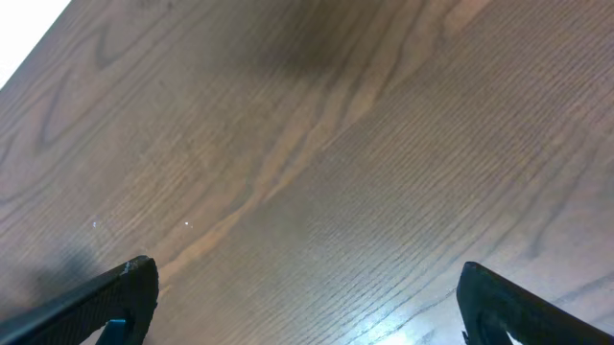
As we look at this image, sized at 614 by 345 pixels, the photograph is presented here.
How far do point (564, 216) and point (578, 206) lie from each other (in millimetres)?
12

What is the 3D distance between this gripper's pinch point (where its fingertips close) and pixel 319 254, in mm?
203

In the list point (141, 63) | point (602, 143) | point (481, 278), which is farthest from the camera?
point (141, 63)

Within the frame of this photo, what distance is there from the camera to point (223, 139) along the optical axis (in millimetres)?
320

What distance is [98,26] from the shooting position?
1.199 feet

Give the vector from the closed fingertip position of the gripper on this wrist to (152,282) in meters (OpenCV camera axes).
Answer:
(-0.047, 0.000, 0.001)

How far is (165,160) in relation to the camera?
33.8cm

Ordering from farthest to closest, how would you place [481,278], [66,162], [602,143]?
[66,162] → [602,143] → [481,278]

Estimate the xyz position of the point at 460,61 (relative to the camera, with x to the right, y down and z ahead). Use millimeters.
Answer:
(133, -93, 264)

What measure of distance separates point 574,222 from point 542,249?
31 mm

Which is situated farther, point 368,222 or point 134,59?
point 134,59

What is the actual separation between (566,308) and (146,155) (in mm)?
414

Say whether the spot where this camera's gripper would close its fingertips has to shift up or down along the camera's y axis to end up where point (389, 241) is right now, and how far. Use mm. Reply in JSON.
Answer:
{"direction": "down", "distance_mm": 28}

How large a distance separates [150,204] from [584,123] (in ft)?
1.340

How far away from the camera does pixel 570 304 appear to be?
0.790ft

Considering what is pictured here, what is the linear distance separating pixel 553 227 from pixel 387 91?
6.80 inches

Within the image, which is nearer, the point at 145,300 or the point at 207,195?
the point at 145,300

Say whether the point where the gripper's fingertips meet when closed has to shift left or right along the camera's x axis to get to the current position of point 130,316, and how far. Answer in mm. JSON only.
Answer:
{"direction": "left", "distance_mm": 47}

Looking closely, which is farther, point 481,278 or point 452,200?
point 452,200

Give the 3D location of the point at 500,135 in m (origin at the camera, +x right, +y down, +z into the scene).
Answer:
(0.162, -0.029, 0.255)

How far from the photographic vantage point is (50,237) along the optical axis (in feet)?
1.243

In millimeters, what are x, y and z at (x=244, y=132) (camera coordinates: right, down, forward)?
(-60, -39, 314)

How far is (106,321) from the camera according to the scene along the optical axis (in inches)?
2.99

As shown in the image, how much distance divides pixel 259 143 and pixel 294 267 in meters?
0.126

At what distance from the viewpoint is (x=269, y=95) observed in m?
0.308

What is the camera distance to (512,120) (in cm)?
25.3

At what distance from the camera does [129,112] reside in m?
0.352
